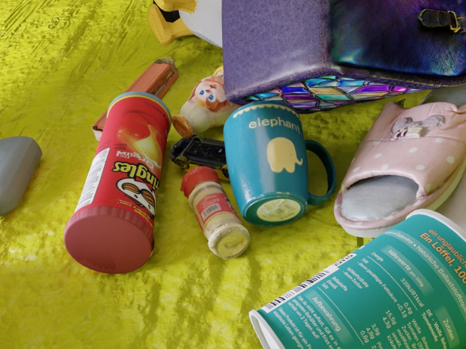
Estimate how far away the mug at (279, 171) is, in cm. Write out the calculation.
Opposite edges: (277, 101), (277, 225)
Real size across the line of sight ≈ 12.4 cm
Size in pixels = 225 − 101 = 124 px
Focal length ≈ 560 px
Depth = focal length × real size / size in pixels = 560 × 12.4 / 124 = 56.0 cm
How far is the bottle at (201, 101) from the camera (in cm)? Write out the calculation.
Opposite edges: (223, 68), (173, 126)
Real size across the line of sight ≈ 9.5 cm
Size in pixels = √((223 − 173)² + (126 − 68)²) = 77 px
Depth = focal length × real size / size in pixels = 560 × 9.5 / 77 = 69.1 cm
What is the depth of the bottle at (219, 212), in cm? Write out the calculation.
Opposite edges: (193, 168), (237, 256)
Real size across the line of sight ≈ 9.9 cm
Size in pixels = √((237 − 193)² + (256 − 168)²) = 98 px
Depth = focal length × real size / size in pixels = 560 × 9.9 / 98 = 56.6 cm
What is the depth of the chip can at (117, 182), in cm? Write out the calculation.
Opposite edges: (157, 97), (94, 271)
Real size across the line of sight ≈ 20.3 cm
Size in pixels = √((157 − 94)² + (271 − 97)²) = 185 px
Depth = focal length × real size / size in pixels = 560 × 20.3 / 185 = 61.4 cm
